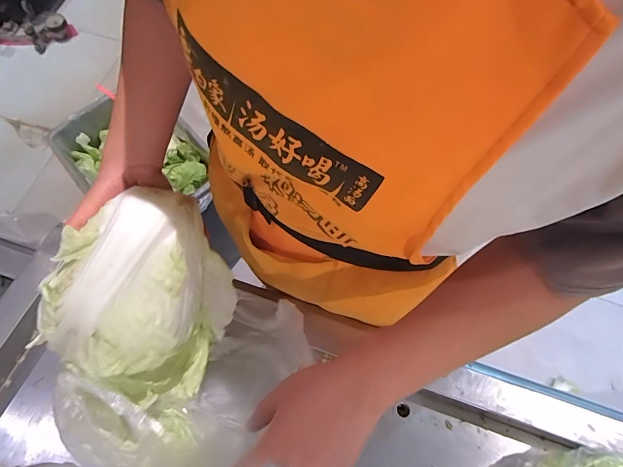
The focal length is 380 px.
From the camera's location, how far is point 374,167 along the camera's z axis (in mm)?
223

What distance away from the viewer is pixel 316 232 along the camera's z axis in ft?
1.142

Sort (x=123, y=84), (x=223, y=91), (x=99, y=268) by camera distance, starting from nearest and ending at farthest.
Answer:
(x=223, y=91) → (x=99, y=268) → (x=123, y=84)

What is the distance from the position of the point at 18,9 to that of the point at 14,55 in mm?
222

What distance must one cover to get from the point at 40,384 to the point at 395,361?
51.4cm

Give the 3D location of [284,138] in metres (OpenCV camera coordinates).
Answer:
(-0.018, -0.063, 0.251)

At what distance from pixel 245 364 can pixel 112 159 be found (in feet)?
1.003

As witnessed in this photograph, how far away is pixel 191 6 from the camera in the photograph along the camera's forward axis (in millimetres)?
238

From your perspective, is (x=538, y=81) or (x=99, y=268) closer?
(x=538, y=81)

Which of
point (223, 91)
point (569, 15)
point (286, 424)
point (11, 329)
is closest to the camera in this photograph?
point (569, 15)

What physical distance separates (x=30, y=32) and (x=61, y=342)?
6.738ft

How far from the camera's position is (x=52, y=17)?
178.8 cm

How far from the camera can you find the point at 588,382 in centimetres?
148.9

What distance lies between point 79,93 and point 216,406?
1.806 m

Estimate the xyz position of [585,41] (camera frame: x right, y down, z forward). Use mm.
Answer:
(100, -70, 140)

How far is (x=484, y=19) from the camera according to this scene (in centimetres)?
15.5

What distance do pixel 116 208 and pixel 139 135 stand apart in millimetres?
100

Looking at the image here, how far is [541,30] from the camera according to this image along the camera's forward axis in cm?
14.6

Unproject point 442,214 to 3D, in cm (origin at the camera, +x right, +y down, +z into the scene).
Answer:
(7.8, -1.1, 22.6)

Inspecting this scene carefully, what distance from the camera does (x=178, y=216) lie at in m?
0.384

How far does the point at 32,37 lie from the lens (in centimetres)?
175.5

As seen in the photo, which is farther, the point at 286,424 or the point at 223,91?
the point at 286,424

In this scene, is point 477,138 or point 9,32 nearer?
point 477,138
